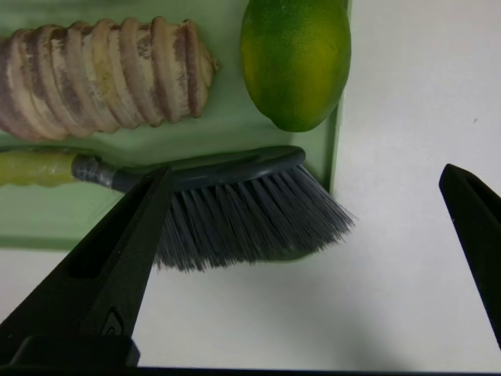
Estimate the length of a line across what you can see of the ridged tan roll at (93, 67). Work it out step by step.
True size ≈ 6.3 cm
Endpoints: (89, 25), (100, 131)
Apparent size = √((100 - 89)² + (131 - 25)²) = 107 px
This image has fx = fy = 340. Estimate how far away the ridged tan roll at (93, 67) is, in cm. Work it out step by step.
Depth = focal length · true size / apparent size = 340 · 6.3 / 107 = 20.0 cm
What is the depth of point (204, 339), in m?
0.319
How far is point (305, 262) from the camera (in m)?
0.289
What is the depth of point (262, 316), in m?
0.309
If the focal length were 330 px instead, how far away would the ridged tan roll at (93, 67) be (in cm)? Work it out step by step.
Depth = focal length · true size / apparent size = 330 · 6.3 / 107 = 19.4 cm
